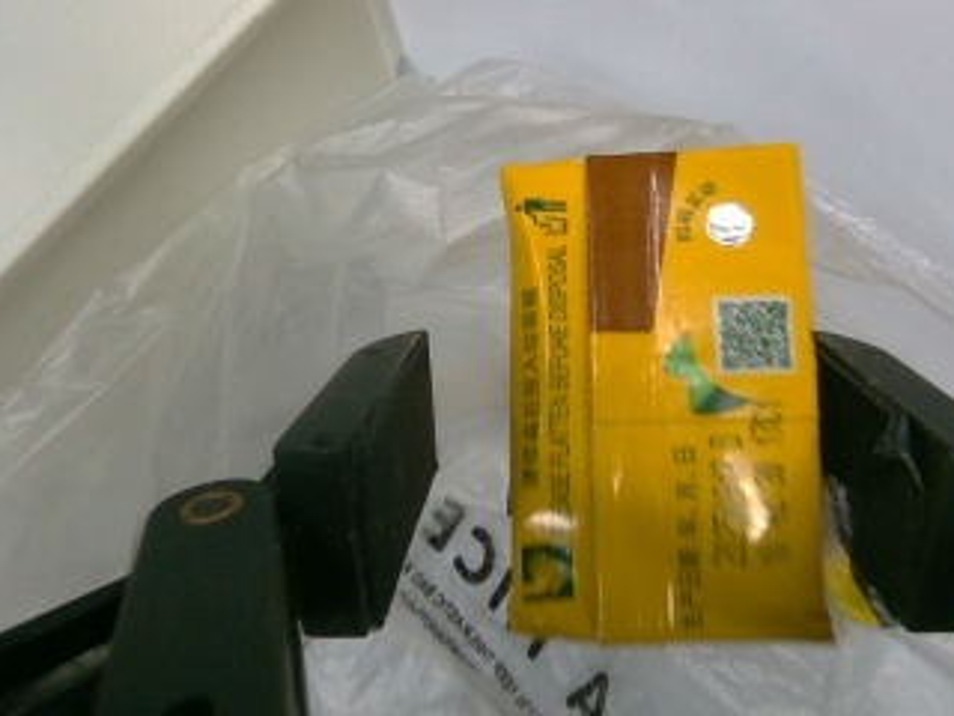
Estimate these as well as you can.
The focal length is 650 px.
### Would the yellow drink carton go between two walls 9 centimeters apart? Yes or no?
yes

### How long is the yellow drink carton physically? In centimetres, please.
6.0 centimeters

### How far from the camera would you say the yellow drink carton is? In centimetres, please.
8.1 centimeters

